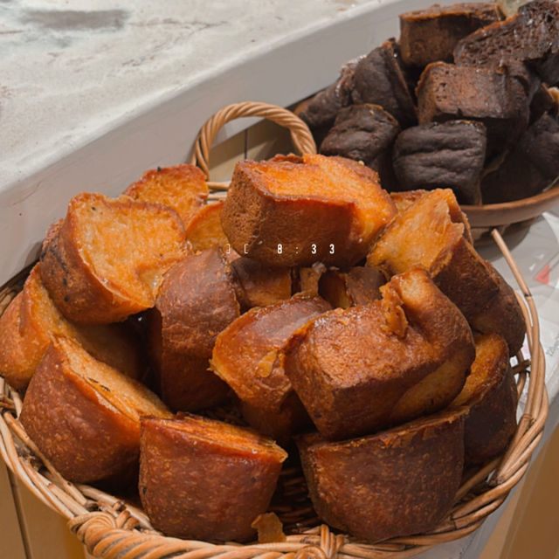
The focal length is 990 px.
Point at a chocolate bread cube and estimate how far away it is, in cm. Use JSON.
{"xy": [475, 100], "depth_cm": 78.3}
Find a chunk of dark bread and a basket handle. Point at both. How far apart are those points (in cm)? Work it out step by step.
Chunk of dark bread: at (380, 358), depth ≈ 55.0 cm
Basket handle: at (250, 110), depth ≈ 79.6 cm
Difference in the image plane ≈ 19.6 cm
Depth difference = 79.6 − 55.0 = 24.6 cm
Straight-line distance = √(difference in the image plane² + depth difference²) = √(19.6² + 24.6²) = 31.5 cm
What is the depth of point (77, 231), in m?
0.61
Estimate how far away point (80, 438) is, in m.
0.58
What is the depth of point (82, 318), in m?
0.62
